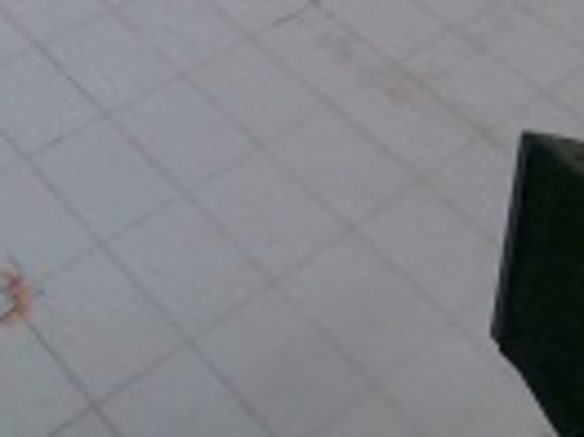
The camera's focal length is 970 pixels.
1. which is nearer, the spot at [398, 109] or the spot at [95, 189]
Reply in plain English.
I'd say the spot at [95, 189].
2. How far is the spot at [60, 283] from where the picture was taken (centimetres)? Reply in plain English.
About 16.2 cm.
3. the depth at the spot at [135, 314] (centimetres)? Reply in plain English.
I'd say 16.1 cm.
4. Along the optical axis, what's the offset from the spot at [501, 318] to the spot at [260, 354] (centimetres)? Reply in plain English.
Approximately 4.8 cm.
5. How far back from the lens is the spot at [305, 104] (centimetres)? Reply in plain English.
About 20.3 cm from the camera.
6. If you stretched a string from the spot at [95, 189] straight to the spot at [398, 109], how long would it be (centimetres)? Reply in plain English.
About 6.8 cm apart.
